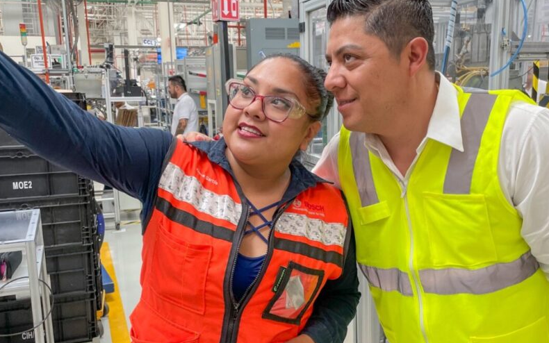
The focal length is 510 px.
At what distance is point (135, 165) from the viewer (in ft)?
3.78

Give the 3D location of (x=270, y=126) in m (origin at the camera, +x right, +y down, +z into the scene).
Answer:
(-0.01, -0.11, 1.20)

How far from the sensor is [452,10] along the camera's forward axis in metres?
1.93

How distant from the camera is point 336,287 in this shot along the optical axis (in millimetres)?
1368

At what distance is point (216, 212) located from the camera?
1.14 meters

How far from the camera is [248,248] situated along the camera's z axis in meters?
1.16

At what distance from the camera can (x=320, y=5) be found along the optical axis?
9.54 feet

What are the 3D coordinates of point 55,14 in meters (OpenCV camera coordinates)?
(-3.77, -2.71, 9.13)

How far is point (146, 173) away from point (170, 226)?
0.45 ft

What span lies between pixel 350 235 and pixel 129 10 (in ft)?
57.0

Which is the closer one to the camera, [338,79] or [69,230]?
[338,79]

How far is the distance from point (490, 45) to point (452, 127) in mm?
1670

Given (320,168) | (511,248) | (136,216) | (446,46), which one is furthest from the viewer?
(136,216)

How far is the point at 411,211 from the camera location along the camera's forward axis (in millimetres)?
1173

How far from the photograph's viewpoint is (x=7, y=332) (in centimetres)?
308

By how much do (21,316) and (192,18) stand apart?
708 inches

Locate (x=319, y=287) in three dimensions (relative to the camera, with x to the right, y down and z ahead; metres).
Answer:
(0.11, 0.28, 1.20)

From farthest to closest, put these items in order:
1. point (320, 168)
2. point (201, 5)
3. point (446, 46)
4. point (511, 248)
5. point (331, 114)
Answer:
1. point (201, 5)
2. point (331, 114)
3. point (446, 46)
4. point (320, 168)
5. point (511, 248)

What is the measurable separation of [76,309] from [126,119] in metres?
5.14

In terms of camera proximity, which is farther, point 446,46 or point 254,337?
point 446,46

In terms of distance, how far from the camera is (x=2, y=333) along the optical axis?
3078 millimetres

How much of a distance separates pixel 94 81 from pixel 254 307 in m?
6.19
